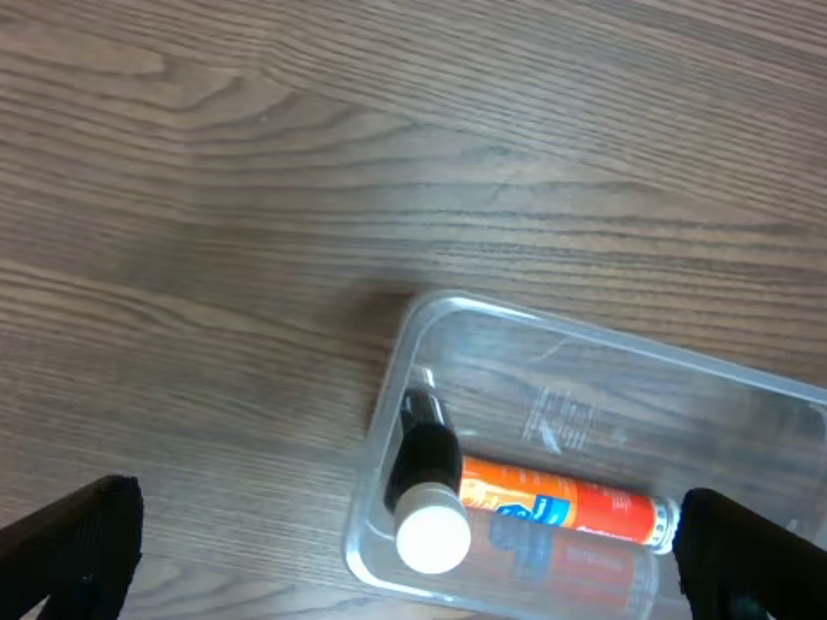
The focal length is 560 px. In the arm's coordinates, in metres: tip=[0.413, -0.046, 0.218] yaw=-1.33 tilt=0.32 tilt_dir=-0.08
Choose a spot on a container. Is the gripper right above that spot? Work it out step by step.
Container: at (610, 336)
Spot straight below the gripper: (363, 311)
Offset right in the image ≈ 0.148 m
Offset up in the image ≈ -0.016 m
Image right, in the arm's axes = (cos(yaw), sin(yaw)) = (cos(-1.33), sin(-1.33)) = (0.238, -0.971)
Image up, in the arm's axes = (-sin(yaw), cos(yaw)) = (0.971, 0.238)
Move = offset right × image right + offset up × image up = 0.148 × (0.238, -0.971) + (-0.016) × (0.971, 0.238) = (0.020, -0.148) m
Goal = tip + move = (0.413, -0.046) + (0.020, -0.148) = (0.433, -0.194) m
Distance to move = √(0.020² + (-0.148)²) = 0.149 m
Lined up (within 0.02 m)? 0.149 ≥ 0.02, so no
